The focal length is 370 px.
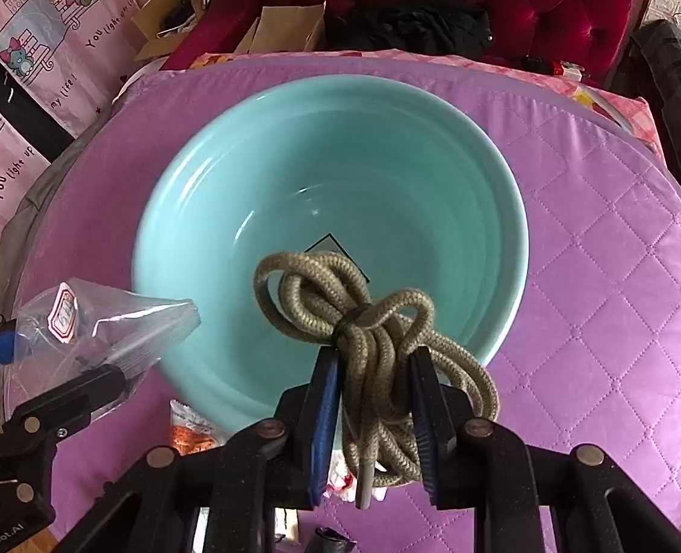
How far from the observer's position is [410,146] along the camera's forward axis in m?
0.278

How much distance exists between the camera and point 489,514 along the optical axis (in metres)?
0.051

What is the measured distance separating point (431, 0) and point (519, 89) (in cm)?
59.9

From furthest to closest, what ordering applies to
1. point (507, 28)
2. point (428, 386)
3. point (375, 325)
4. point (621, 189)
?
1. point (507, 28)
2. point (621, 189)
3. point (375, 325)
4. point (428, 386)

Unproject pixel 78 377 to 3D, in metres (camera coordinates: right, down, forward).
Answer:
(-0.105, 0.041, 0.117)

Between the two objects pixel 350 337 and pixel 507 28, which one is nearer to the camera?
pixel 350 337

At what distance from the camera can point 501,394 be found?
0.833ft

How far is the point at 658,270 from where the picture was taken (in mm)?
249

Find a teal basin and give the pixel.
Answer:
(213,182)

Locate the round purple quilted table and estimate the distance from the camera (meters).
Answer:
[610, 278], 0.260 meters

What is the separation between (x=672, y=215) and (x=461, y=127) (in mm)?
256

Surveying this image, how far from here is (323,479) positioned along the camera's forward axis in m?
0.078

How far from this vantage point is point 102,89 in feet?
3.613

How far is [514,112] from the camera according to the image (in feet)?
1.116

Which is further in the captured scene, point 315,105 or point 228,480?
point 315,105

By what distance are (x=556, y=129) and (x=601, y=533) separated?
395 millimetres

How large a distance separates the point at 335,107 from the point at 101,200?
1.044 ft

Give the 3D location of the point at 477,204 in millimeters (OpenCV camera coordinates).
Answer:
(94, -49, 238)

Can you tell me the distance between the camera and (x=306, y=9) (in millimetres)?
857
